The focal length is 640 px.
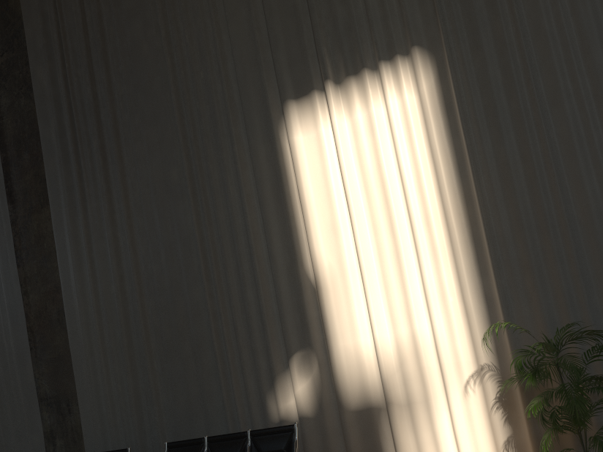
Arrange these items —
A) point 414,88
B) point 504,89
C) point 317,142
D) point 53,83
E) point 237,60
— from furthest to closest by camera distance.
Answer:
point 53,83 > point 237,60 > point 317,142 > point 414,88 > point 504,89

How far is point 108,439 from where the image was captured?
877 centimetres

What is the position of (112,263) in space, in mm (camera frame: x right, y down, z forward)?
(-2582, 521, 8850)

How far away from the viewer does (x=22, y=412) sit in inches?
380

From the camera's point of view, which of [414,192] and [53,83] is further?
[53,83]

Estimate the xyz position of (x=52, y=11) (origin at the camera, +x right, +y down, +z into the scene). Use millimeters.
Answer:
(-3606, -3070, 9928)

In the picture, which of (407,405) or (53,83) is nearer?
(407,405)

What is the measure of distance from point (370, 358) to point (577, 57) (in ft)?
11.7

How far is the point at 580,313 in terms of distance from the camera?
19.3 ft

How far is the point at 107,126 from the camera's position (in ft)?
30.4

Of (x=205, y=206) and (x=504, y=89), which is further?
(x=205, y=206)

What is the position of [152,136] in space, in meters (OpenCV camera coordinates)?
(-1.96, -1.16, 8.76)

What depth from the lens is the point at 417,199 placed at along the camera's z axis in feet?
22.4

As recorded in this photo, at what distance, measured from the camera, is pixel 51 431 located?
949 centimetres

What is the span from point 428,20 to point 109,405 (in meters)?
6.26

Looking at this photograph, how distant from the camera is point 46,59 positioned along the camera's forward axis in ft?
32.6

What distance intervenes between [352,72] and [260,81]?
1217 millimetres

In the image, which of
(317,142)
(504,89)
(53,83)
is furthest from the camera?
(53,83)

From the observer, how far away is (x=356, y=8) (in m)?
7.43

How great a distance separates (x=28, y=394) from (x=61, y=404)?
1.90 feet

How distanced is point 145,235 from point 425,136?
3.98 metres

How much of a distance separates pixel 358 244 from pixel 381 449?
7.32 ft

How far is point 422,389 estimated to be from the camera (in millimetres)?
6532
